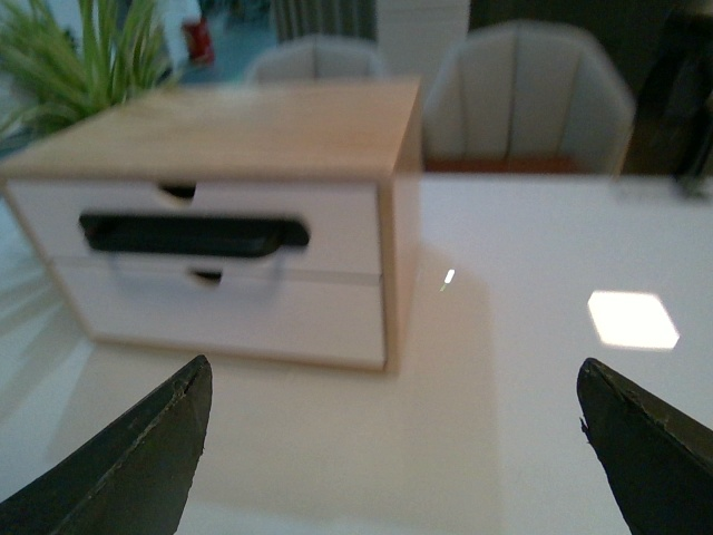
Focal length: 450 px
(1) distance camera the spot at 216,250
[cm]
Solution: 32.9
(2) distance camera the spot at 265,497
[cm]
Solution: 35.0
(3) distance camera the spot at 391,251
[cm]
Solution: 33.7
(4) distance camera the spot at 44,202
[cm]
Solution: 37.8
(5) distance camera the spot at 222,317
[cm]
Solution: 41.6
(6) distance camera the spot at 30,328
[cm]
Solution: 53.6
